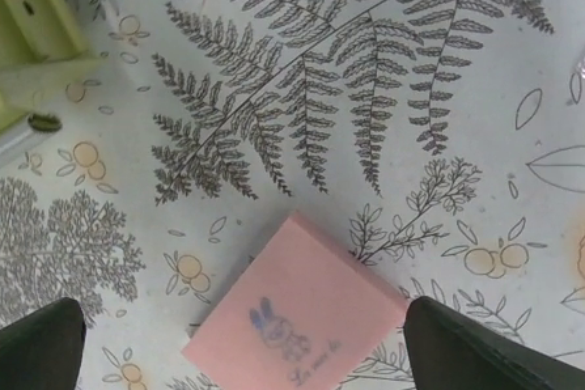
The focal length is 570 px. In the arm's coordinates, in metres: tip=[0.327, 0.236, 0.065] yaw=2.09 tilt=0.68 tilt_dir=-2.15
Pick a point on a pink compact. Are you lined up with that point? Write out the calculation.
Pink compact: at (309, 310)
Going straight down, the gripper lands at: (296, 257)
Gap right in the picture ≈ 0.005 m
Gap up in the picture ≈ -0.019 m
Picture right, in the arm's axes = (cos(yaw), sin(yaw)) = (cos(2.09), sin(2.09)) = (-0.496, 0.868)
Picture up, in the arm's axes = (-sin(yaw), cos(yaw)) = (-0.868, -0.496)
Move = gap right × picture right + gap up × picture up = 0.005 × (-0.496, 0.868) + (-0.019) × (-0.868, -0.496) = (0.014, 0.014) m
Target = tip + move = (0.327, 0.236) + (0.014, 0.014) = (0.341, 0.250) m
Length of the move = √(0.014² + 0.014²) = 0.01980 m
Lined up (within 0.02 m)? 0.01980 < 0.02, so yes
